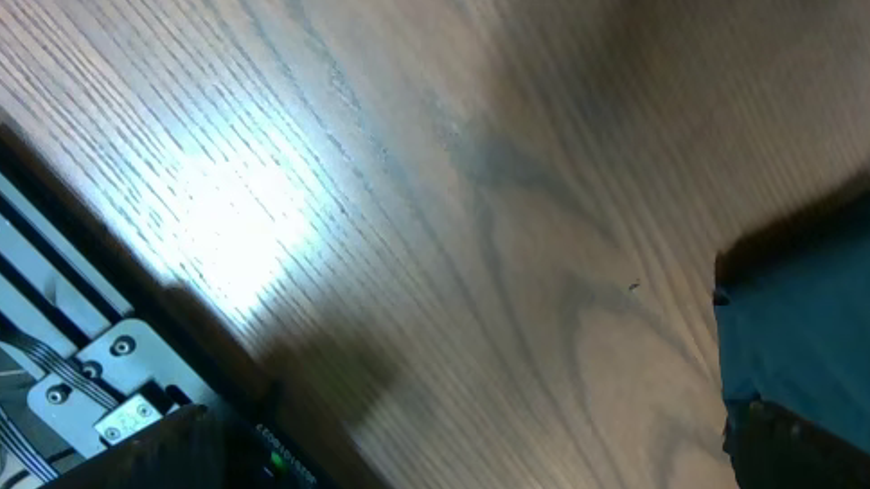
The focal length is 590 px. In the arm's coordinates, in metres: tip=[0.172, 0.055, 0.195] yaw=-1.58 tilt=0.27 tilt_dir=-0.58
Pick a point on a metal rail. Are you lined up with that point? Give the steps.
Metal rail: pixel (9, 283)
Where the gripper would land: (418, 200)
Offset right in the image ≈ -0.187 m
Offset up in the image ≈ -0.032 m
Image right, in the arm's axes = (cos(yaw), sin(yaw)) = (cos(-1.58), sin(-1.58)) = (-0.009, -1.000)
Image up, in the arm's axes = (-sin(yaw), cos(yaw)) = (1.000, -0.009)
Move = offset right × image right + offset up × image up = -0.187 × (-0.009, -1.000) + (-0.032) × (1.000, -0.009) = (-0.030, 0.187) m
New position = tip + move = (0.172, 0.055) + (-0.030, 0.187) = (0.142, 0.242) m
Length of the move = √((-0.030)² + 0.187²) = 0.189 m
Lined up (within 0.02 m)? 0.189 ≥ 0.02, so no
